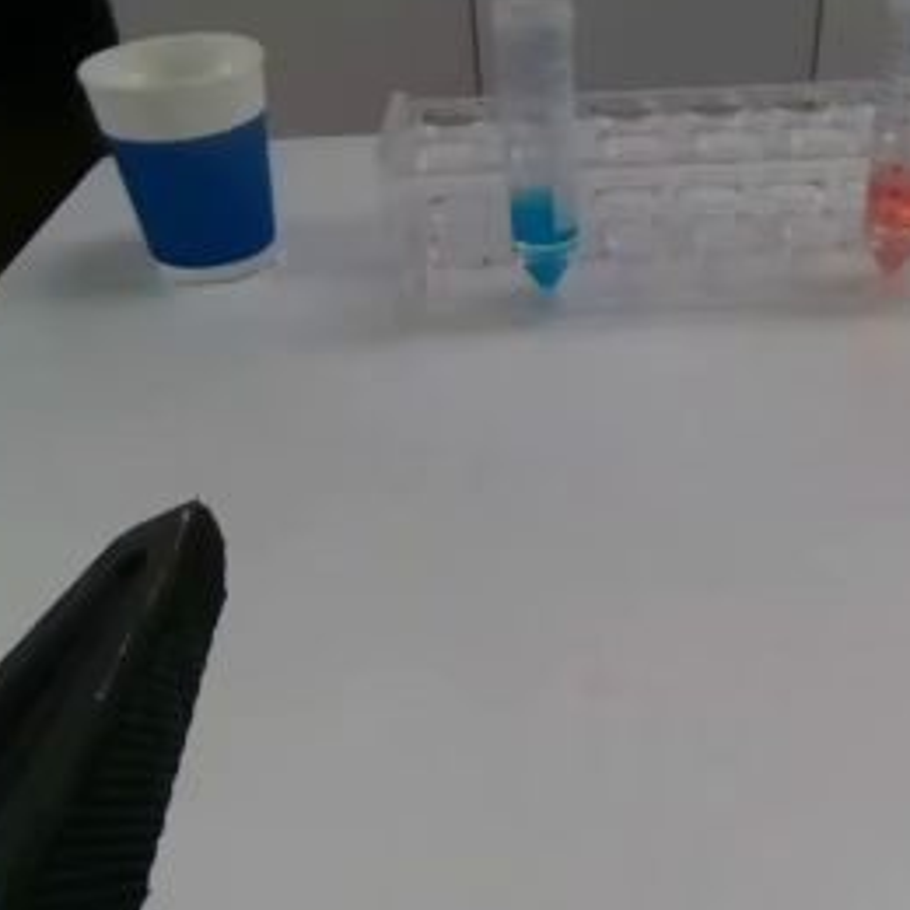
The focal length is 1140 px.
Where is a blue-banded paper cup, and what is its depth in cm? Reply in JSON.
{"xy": [173, 85], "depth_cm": 45.7}
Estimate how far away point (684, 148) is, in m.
0.452
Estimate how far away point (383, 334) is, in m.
0.474
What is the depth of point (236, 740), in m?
0.303
